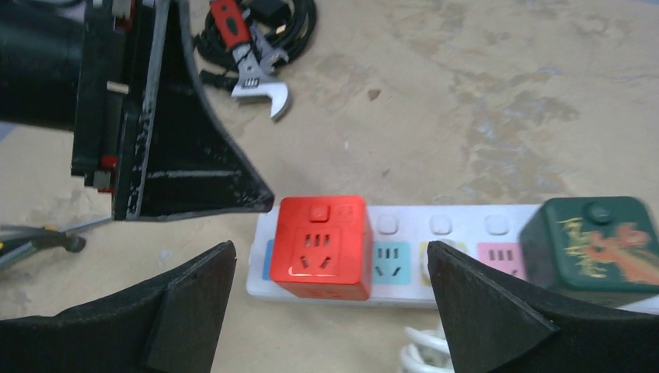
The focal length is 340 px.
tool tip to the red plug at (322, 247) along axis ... 4 centimeters
